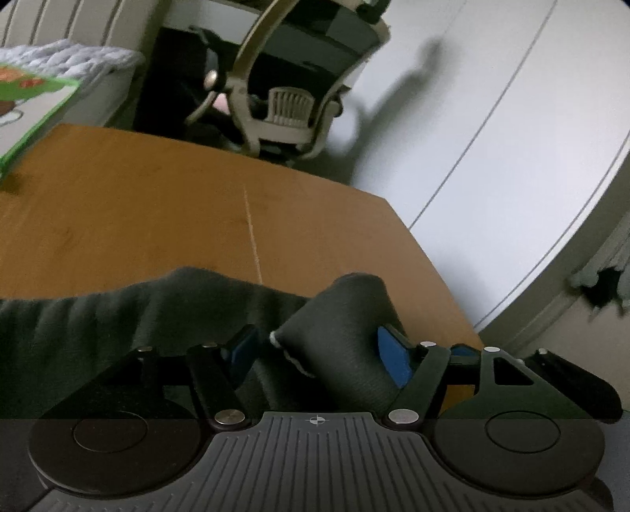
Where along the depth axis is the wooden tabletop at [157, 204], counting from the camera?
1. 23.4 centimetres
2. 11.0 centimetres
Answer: 1.
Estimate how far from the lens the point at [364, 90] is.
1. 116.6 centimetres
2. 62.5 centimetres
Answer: 1.
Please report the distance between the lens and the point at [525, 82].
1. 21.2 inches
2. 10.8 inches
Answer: 1.
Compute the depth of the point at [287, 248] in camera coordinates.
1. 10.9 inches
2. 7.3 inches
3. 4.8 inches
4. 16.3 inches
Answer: 1.
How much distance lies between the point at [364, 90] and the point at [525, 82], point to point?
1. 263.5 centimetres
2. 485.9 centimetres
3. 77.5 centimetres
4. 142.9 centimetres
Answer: 3.
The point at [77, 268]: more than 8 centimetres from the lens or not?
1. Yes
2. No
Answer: 1.
